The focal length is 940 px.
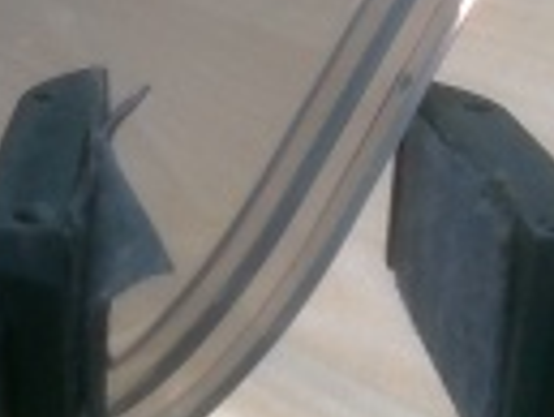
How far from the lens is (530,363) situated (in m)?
0.081

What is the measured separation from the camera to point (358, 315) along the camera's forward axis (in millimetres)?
175

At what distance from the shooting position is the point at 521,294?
0.079 m

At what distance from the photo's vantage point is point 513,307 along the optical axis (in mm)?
80

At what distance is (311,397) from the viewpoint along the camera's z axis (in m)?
0.169

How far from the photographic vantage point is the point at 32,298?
76mm
